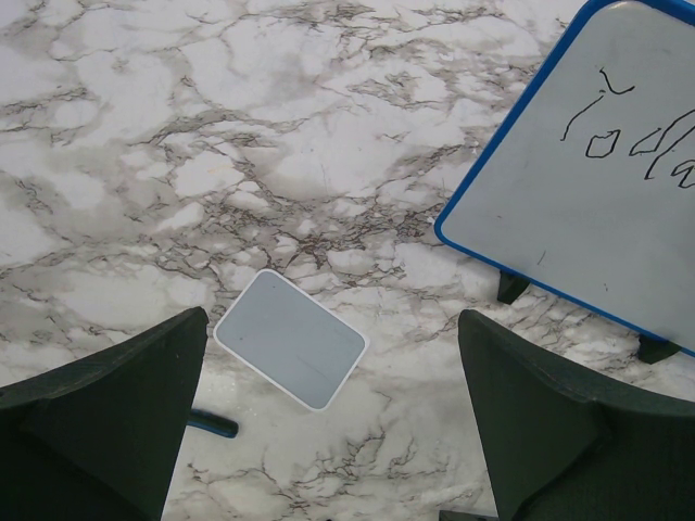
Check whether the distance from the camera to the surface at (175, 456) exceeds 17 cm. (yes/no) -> No
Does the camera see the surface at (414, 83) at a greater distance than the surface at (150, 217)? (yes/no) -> Yes
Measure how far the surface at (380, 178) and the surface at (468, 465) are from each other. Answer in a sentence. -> It comes to 25.2 cm.
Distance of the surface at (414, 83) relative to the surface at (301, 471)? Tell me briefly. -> Close to 36.4 cm.
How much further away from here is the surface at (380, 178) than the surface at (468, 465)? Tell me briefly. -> by 5.2 cm
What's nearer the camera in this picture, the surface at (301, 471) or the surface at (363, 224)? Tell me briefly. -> Closer: the surface at (301, 471)
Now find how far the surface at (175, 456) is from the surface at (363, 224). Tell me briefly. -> Best guess: 27.4 cm.
